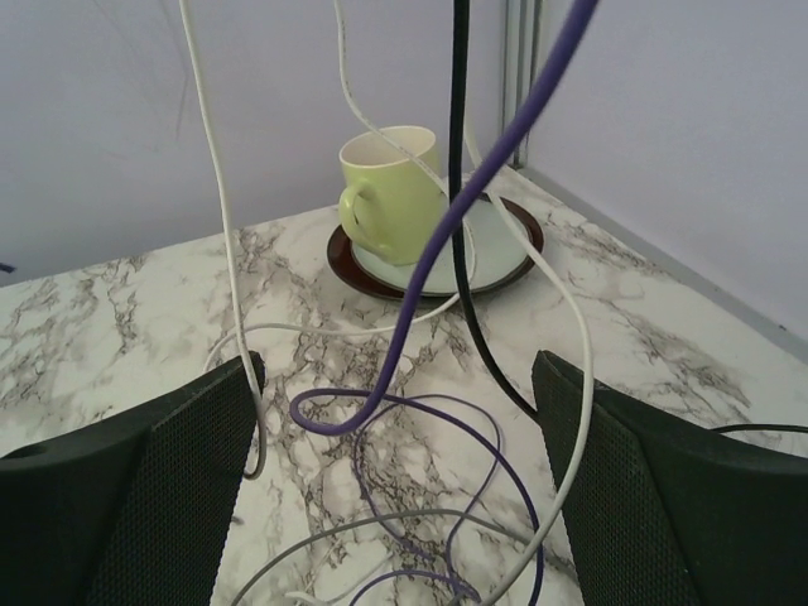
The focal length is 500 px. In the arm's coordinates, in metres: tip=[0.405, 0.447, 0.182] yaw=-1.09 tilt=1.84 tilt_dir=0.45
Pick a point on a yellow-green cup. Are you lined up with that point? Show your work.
Yellow-green cup: pixel (392, 205)
Spot straight below the gripper: below the picture
Offset right in the picture ~ -0.012 m
Offset up in the picture ~ 0.264 m
Picture right, in the arm's axes = (cos(yaw), sin(yaw)) = (cos(-1.09), sin(-1.09)) = (0.462, -0.887)
Picture up, in the arm's axes = (-sin(yaw), cos(yaw)) = (0.887, 0.462)
Move = offset right * picture right + offset up * picture up = -0.012 * (0.462, -0.887) + 0.264 * (0.887, 0.462) = (0.229, 0.133) m
Target = tip + move = (0.405, 0.447) + (0.229, 0.133) = (0.634, 0.580) m
Distance to move = sqrt(0.229**2 + 0.133**2) = 0.265 m
Lined up (within 0.02 m)? 0.265 >= 0.02, so no
